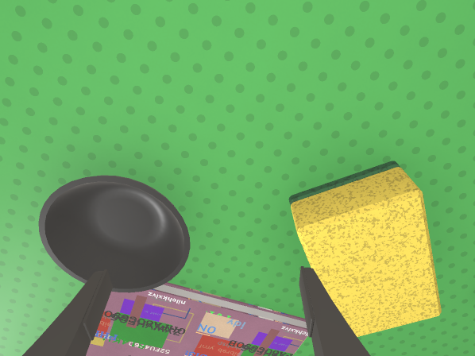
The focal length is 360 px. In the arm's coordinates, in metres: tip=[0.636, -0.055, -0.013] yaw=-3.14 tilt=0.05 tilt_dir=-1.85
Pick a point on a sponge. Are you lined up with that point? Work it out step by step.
Sponge: pixel (370, 247)
Where the gripper would land: (214, 167)
Gap right in the image ≈ 0.077 m
Gap up in the image ≈ -0.029 m
Image right, in the arm's axes = (cos(yaw), sin(yaw)) = (cos(-3.14), sin(-3.14)) = (-1.000, -0.002)
Image up, in the arm's axes = (-sin(yaw), cos(yaw)) = (0.002, -1.000)
Move = gap right × image right + gap up × image up = 0.077 × (-1.000, -0.002) + (-0.029) × (0.002, -1.000) = (-0.077, 0.029) m
Goal = tip + move = (0.636, -0.055) + (-0.077, 0.029) = (0.559, -0.026) m
Length of the move = √((-0.077)² + 0.029²) = 0.082 m
Lined up (within 0.02 m)? 0.082 ≥ 0.02, so no
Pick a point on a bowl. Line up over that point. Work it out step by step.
Bowl: pixel (114, 232)
Where the gripper would land: (214, 167)
Gap right in the image ≈ -0.059 m
Gap up in the image ≈ -0.038 m
Image right, in the arm's axes = (cos(yaw), sin(yaw)) = (cos(-3.14), sin(-3.14)) = (-1.000, -0.002)
Image up, in the arm's axes = (-sin(yaw), cos(yaw)) = (0.002, -1.000)
Move = gap right × image right + gap up × image up = -0.059 × (-1.000, -0.002) + (-0.038) × (0.002, -1.000) = (0.059, 0.038) m
Goal = tip + move = (0.636, -0.055) + (0.059, 0.038) = (0.695, -0.017) m
Length of the move = √(0.059² + 0.038²) = 0.070 m
Lined up before moving (within 0.02 m)? 0.070 ≥ 0.02, so no
